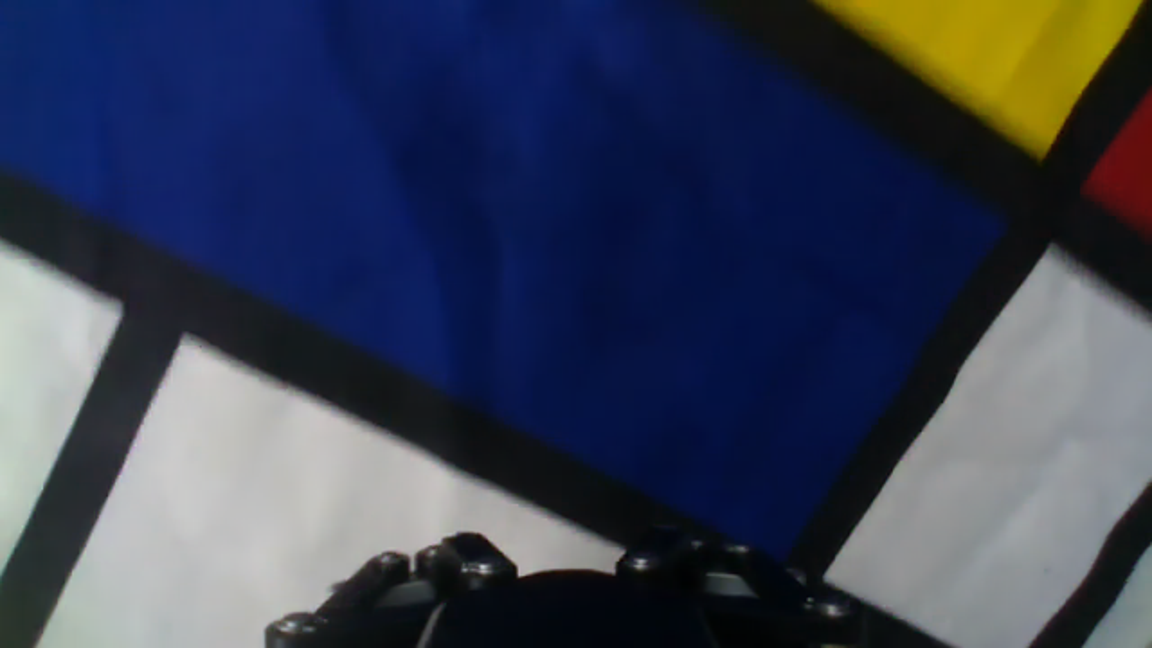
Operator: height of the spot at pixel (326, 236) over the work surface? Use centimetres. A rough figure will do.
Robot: Approx. 0 cm.
